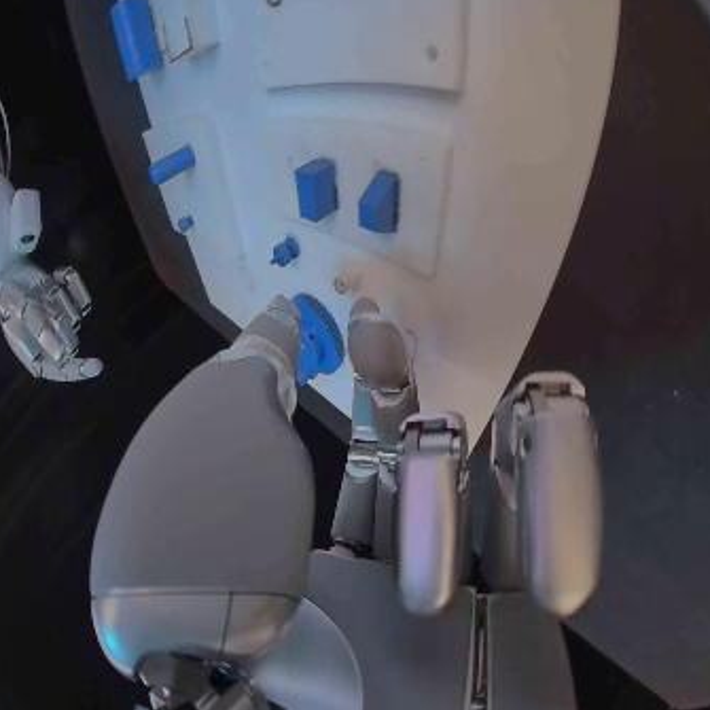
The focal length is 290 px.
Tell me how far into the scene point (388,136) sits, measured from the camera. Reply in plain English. Somewhere near 4.5 inches.
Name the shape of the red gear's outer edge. The gear is blue, and its edge is toothed.
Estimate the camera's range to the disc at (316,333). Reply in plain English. About 8.6 inches.
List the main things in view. A grey robot hand, a blue gear, blue blocks and pegs, a white board, and part of another robot hand at the left.
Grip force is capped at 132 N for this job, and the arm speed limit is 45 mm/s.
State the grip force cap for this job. 132 N
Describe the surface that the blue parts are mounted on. They are on a smooth white board with raised panels and a curved edge.
